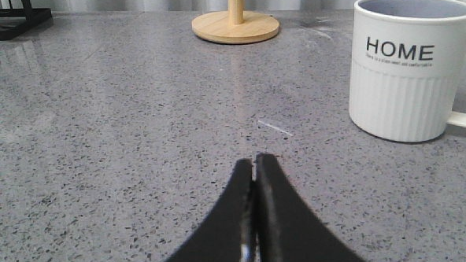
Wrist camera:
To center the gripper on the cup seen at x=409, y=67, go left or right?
Horizontally, the cup seen at x=409, y=67 is offset from the gripper to the right.
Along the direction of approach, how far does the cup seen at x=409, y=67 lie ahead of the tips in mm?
In the pointing direction, the distance still to close between the jaws and the cup seen at x=409, y=67 is 158 millimetres.
